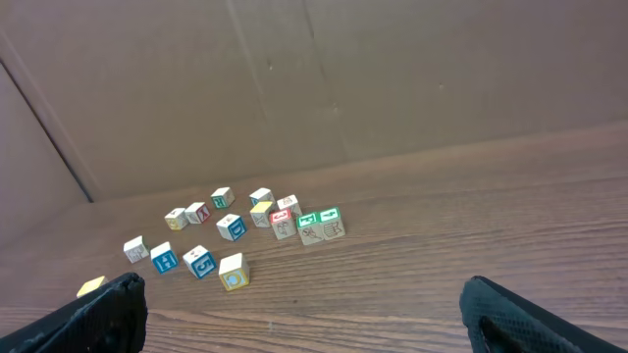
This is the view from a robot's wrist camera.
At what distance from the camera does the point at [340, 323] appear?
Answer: 0.310 meters.
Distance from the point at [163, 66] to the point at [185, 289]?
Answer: 0.488 meters.
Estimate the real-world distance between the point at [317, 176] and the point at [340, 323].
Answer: 0.353 meters.
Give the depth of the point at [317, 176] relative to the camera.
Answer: 0.633 meters.
